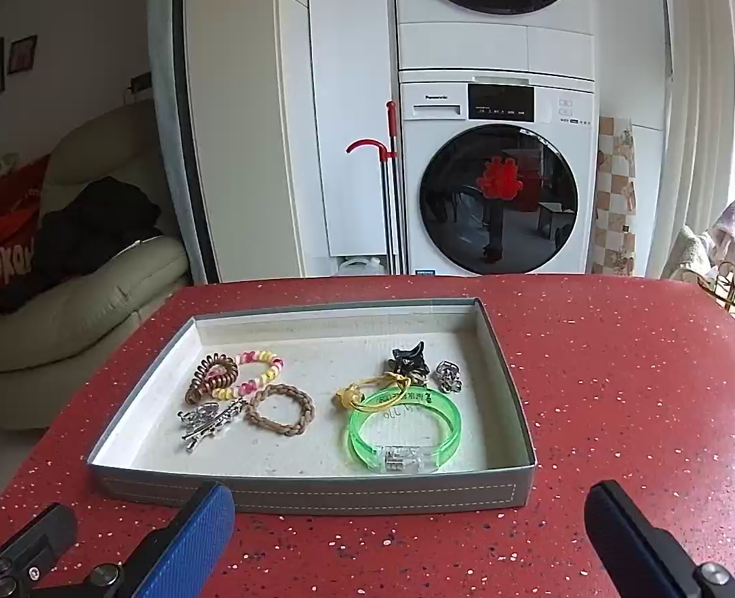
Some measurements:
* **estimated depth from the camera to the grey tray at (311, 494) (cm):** 21
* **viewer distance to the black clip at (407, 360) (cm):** 32
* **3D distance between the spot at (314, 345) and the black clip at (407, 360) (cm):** 11
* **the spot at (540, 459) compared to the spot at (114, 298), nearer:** spot at (540, 459)
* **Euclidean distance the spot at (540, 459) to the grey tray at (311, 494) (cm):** 15
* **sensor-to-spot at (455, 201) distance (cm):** 124
